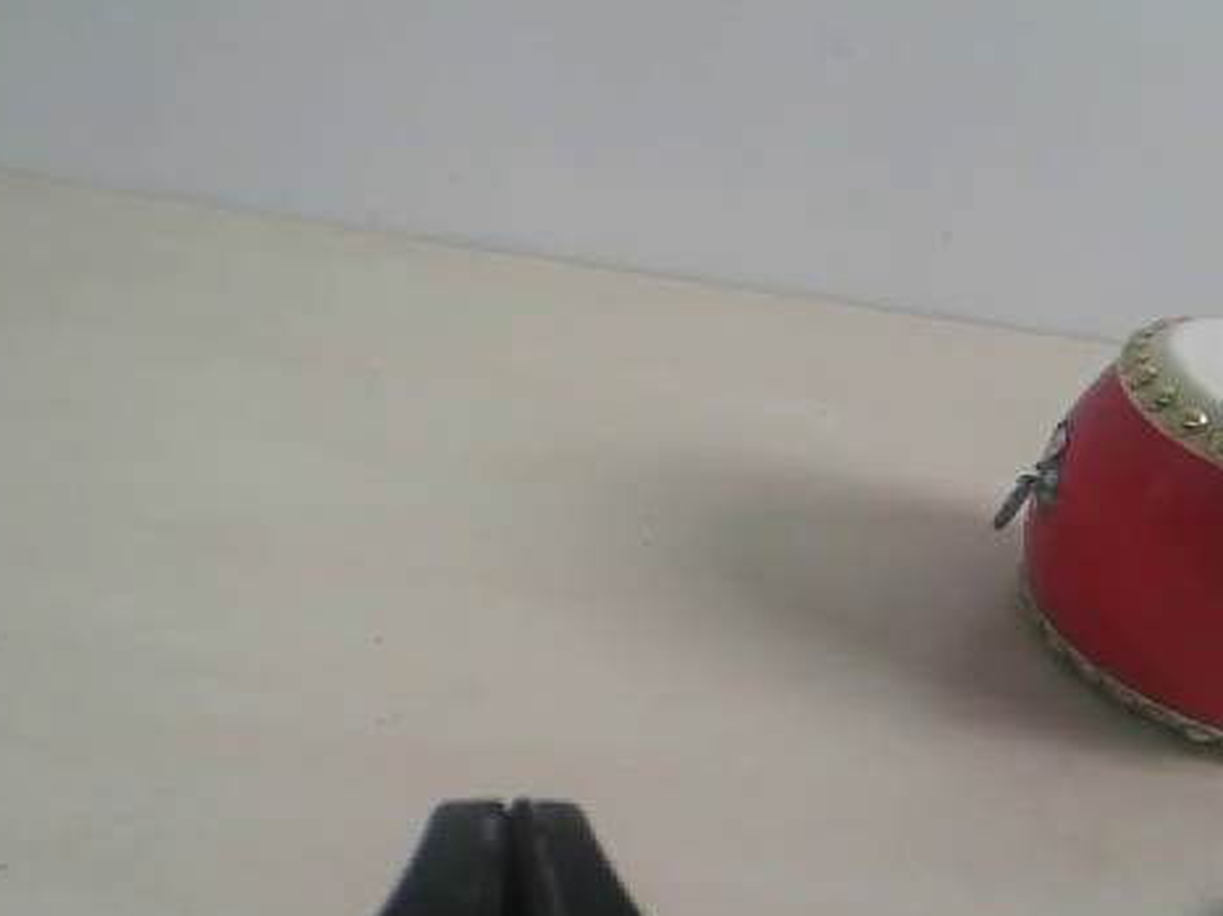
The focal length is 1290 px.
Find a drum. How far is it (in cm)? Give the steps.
Pixel: (1208, 544)
Edges: (1171, 321), (1171, 730)
Size in pixels = 730 - 321 = 409 px
True size ≈ 13.6 cm
Distance from the camera = focal length · true size / size in pixels = 1290 · 13.6 / 409 = 42.9 cm
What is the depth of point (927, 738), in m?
0.415
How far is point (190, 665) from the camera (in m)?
0.391
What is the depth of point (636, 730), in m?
0.397
